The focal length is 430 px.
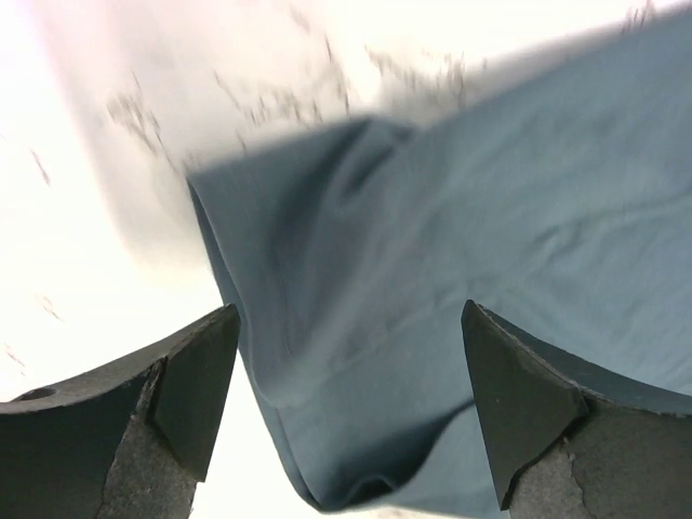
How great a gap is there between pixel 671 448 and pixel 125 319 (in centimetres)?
19.2

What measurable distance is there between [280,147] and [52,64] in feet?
0.274

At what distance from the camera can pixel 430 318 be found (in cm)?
23.2

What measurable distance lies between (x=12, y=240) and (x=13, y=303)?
0.088 ft

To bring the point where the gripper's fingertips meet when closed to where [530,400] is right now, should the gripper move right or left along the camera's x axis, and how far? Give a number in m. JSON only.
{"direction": "right", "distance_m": 0.040}

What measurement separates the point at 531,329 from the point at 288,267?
15.7 cm

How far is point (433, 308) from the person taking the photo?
0.754 ft

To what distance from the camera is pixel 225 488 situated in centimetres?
23.2

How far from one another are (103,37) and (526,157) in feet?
0.622

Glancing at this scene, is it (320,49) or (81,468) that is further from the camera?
(320,49)

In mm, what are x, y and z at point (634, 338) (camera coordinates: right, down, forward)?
(194, 54, 289)

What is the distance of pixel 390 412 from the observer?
0.246 m

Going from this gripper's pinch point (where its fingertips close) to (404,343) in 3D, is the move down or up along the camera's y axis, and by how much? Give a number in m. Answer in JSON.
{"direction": "down", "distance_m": 0.026}

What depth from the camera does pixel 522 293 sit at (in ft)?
0.801

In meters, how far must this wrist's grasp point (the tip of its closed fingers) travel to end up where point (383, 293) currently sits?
0.070

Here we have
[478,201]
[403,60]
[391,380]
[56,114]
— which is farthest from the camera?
[391,380]

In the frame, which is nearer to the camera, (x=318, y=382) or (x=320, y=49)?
(x=320, y=49)

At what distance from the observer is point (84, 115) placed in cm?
15.4

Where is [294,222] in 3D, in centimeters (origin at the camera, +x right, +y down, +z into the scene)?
(-2.5, -1.7, 18.5)

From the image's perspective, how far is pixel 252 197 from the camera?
17.8cm

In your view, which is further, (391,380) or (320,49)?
(391,380)

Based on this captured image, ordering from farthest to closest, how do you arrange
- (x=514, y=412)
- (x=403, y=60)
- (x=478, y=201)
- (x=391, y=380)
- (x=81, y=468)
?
(x=391, y=380) > (x=478, y=201) > (x=403, y=60) > (x=514, y=412) > (x=81, y=468)

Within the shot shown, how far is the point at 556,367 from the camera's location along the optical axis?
0.088 meters

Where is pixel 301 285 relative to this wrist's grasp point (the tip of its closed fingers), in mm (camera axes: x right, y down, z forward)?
(-22, -7, 48)

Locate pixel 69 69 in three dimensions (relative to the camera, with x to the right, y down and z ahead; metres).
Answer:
(-0.100, -0.068, 0.148)

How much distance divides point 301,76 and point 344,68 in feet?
0.060

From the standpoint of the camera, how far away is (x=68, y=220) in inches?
6.45
